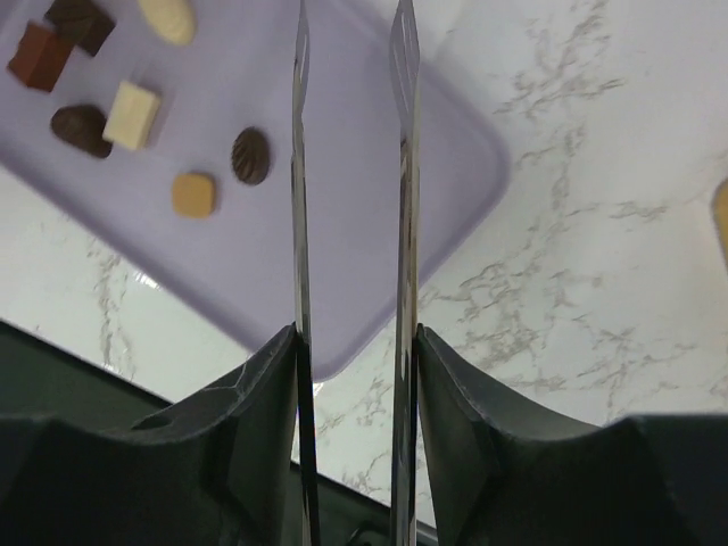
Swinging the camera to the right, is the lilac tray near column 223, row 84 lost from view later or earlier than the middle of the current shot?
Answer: Earlier
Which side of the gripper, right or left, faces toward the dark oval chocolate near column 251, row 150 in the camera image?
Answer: Left
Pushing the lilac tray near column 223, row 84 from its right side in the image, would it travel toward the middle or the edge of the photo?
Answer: The edge
